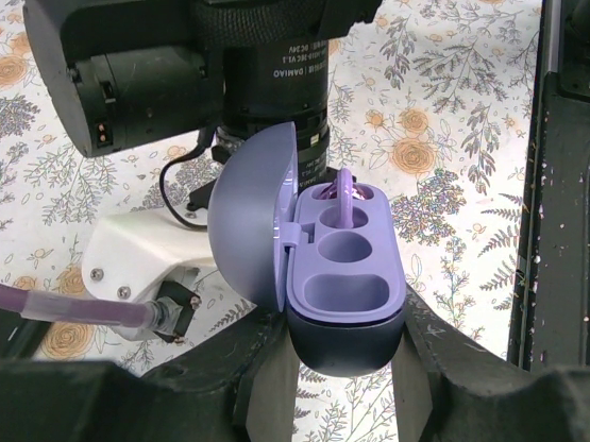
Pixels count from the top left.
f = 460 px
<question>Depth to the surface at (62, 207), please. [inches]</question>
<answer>16.5 inches from the camera.</answer>
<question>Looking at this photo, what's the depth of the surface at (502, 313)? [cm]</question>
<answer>Its depth is about 35.3 centimetres.</answer>
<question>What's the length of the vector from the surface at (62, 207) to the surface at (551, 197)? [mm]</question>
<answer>Just about 436 millimetres.</answer>
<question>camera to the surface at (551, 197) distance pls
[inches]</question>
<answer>Around 15.6 inches.</answer>
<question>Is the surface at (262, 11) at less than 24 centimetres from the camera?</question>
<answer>yes</answer>
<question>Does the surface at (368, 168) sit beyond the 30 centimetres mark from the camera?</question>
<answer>yes</answer>
